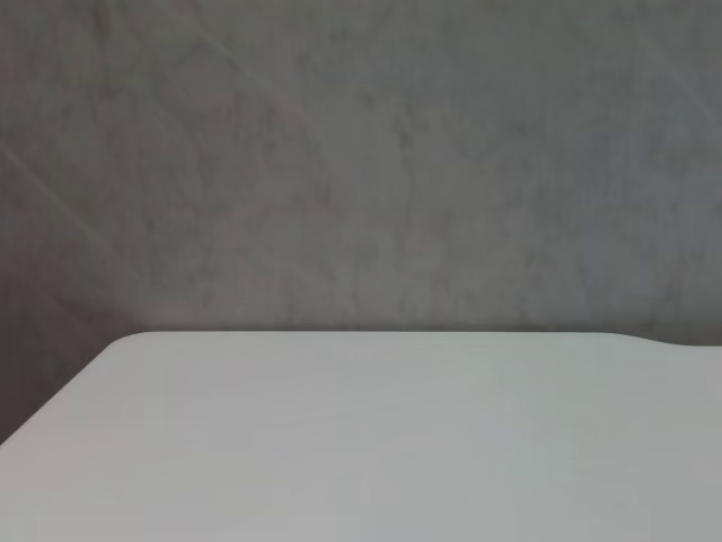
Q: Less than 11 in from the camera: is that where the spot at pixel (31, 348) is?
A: No.
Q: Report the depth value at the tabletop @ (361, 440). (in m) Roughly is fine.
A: 0.39 m from the camera.
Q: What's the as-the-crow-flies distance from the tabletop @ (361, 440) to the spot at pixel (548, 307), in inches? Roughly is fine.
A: That's roughly 9 in.
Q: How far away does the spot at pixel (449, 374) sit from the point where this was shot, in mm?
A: Looks like 471 mm.
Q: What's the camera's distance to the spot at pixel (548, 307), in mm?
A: It's roughly 542 mm from the lens.
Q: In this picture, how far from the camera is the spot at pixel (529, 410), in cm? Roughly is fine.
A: 42 cm.
